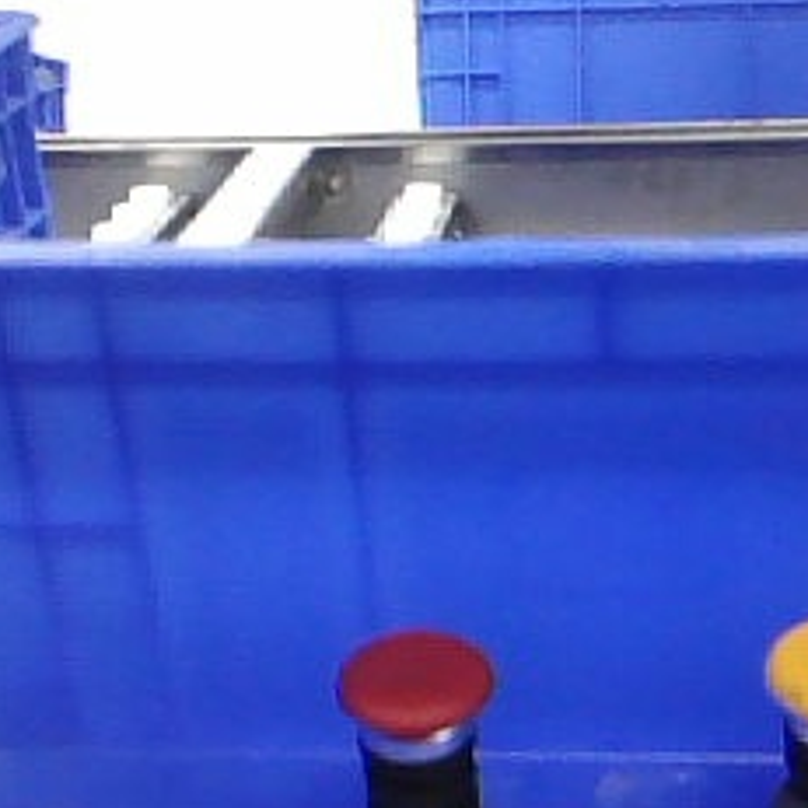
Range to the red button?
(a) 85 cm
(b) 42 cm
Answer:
(b)
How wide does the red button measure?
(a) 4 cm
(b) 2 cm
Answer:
(a)
